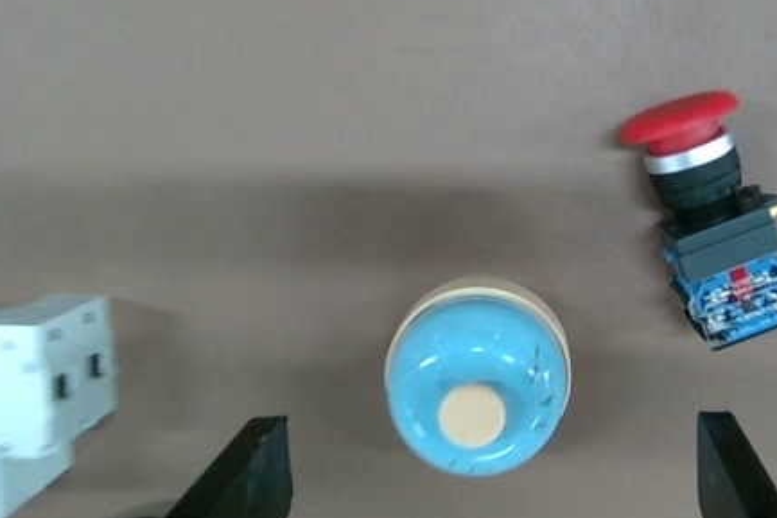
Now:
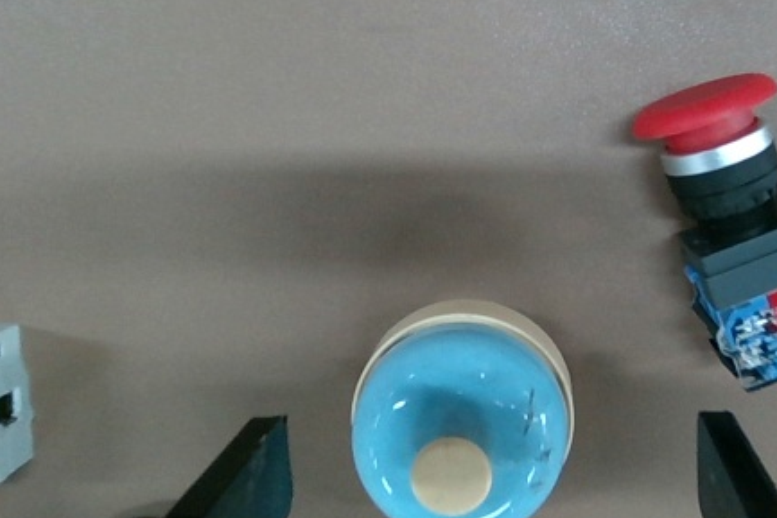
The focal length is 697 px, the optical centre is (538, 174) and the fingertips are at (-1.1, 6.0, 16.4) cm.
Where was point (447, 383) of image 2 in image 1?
[468, 342]
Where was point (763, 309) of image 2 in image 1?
[726, 282]
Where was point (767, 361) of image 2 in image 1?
[729, 325]
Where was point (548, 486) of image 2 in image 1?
[550, 428]
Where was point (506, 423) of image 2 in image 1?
[516, 375]
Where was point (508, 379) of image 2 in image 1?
[518, 339]
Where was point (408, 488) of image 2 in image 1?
[436, 426]
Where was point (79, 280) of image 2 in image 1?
[158, 259]
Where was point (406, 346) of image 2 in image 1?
[432, 313]
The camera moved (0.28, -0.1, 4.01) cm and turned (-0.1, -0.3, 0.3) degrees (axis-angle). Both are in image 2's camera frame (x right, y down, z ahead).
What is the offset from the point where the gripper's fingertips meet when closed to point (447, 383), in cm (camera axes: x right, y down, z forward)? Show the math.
Same point in image 1: (468, 342)
Lens distortion: small
Without the rotation = (468, 342) rotated by (0.1, 0.3, -0.3) degrees = (473, 341)
Parallax in y = 341 - 383 = -42 px
Pixels from centre = 341 - 174 = 167 px
Depth = (focal length * move down - pixels from centre * move ahead) / parallax = (697 * (-0.1) - 167 * 4.01) / (-42) = (-69.7 - 669.67) / (-42) = -739.37 / (-42) = 17.6 cm
Right of the camera = (x - centre x) * depth / focal length = (447 - 538) * 17.6 / 697 = -2.3 cm
Down from the camera = (y - centre y) * depth / focal length = (383 - 174) * 17.6 / 697 = 5.3 cm
Offset = (right, down, depth) - fingertips = (-2.3, 5.3, 17.6) - (-1.1, 6.0, 16.4) = (-1.2, -0.7, 1.2) cm
Would closing now pinch that exact spot? maybe
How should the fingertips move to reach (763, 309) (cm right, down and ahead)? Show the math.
Same point in image 1: (726, 282)
Lens distortion: small
Without the rotation = (726, 282) rotated by (0.1, 0.3, -0.3) degrees = (730, 280)
Parallax in x = 730 - 763 = -33 px
Pixels from centre = 730 - 538 = 192 px
Depth = (focal length * move right - pixels from centre * move ahead) / parallax = (697 * 0.28 - 192 * 4.01) / (-33) = (195.16 - 769.92) / (-33) = -574.76 / (-33) = 17.4 cm
Right of the camera = (x - centre x) * depth / focal length = (763 - 538) * 17.4 / 697 = 5.6 cm
Down from the camera = (y - centre y) * depth / focal length = (309 - 174) * 17.4 / 697 = 3.4 cm
Offset = (right, down, depth) - fingertips = (5.6, 3.4, 17.4) - (-1.1, 6.0, 16.4) = (6.7, -2.6, 1.0) cm
Would closing now pinch that exact spot? no
